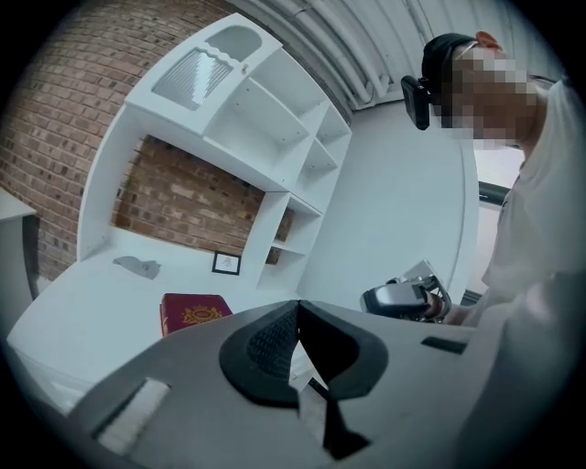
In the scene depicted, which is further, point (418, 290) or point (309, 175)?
point (309, 175)

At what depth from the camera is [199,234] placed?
0.661m

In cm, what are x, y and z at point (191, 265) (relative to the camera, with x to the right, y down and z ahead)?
(-50.5, 15.1, 57.7)

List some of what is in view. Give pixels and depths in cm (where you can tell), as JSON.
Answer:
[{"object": "top book", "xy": [195, 312], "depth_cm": 24.7}, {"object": "grey scrap", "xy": [136, 267]}]

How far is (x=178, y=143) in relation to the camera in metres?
0.404

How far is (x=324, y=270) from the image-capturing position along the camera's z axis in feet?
3.517

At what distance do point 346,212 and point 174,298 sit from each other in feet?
3.719

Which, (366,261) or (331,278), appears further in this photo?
(331,278)

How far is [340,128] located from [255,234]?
0.914 metres

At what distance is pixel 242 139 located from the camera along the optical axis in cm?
62.1

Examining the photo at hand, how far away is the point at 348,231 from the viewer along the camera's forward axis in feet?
3.376

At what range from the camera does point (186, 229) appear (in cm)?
61.1

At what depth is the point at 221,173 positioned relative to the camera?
0.659 metres

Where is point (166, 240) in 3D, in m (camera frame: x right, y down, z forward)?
(-0.653, 0.032, 0.551)

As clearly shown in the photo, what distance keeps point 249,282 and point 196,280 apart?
24.6 centimetres

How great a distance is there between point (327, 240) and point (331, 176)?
51.9 cm

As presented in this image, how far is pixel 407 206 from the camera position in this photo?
0.771 meters

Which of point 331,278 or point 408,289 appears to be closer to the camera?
point 408,289
